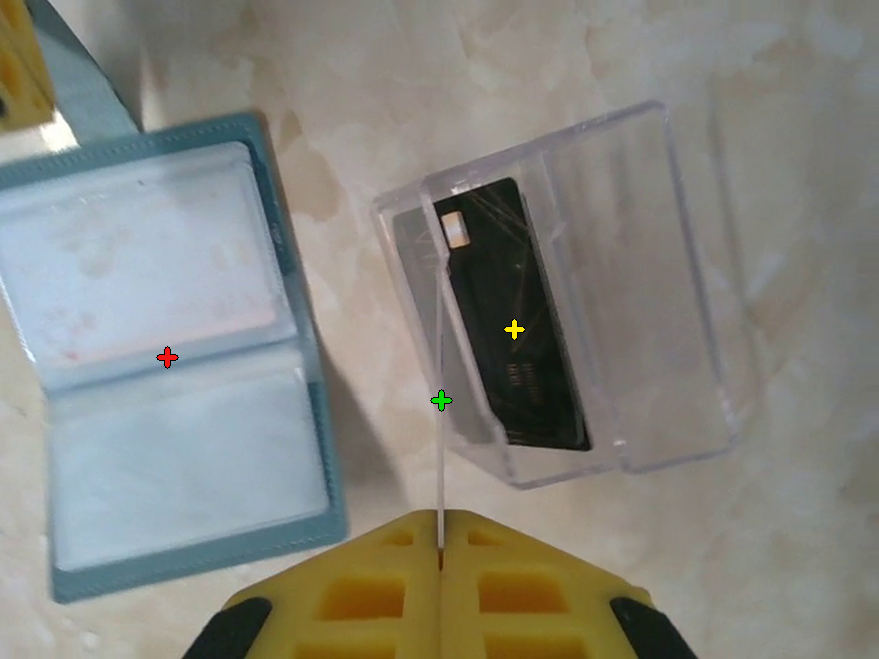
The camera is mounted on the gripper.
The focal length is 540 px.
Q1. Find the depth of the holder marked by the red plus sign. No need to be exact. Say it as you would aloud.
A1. one hundred ninety-six millimetres

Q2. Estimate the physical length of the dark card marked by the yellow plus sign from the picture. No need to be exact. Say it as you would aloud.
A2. eighty-eight millimetres

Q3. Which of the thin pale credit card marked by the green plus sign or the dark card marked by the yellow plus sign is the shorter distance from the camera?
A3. the dark card

